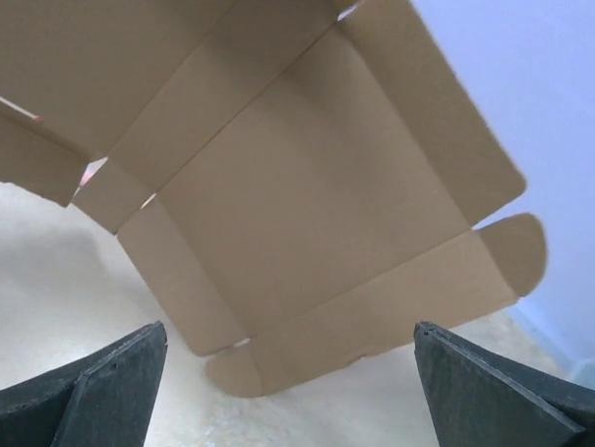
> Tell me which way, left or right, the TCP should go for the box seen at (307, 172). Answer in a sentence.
To bring the tool in line with the box seen at (307, 172), nudge it right.
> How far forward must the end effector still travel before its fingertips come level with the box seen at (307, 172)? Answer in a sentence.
The gripper's remaining advance to be level with the box seen at (307, 172) is 17.8 cm.
